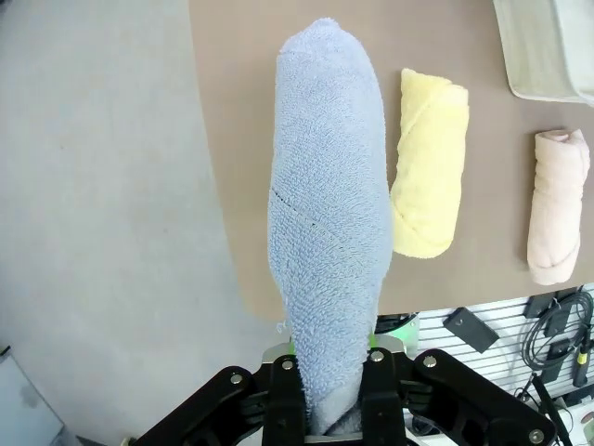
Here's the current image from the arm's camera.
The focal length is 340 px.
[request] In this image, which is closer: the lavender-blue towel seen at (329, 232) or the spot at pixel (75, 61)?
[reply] The lavender-blue towel seen at (329, 232)
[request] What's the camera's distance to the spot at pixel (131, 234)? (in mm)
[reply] Approximately 1521 millimetres
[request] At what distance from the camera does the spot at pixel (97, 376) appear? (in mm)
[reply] Approximately 2037 millimetres
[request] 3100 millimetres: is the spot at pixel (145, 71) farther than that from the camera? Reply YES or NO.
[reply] NO
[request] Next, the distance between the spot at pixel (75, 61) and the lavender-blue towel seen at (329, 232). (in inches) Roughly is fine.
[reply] Approximately 69 inches
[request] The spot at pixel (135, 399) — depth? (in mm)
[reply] Approximately 2054 millimetres
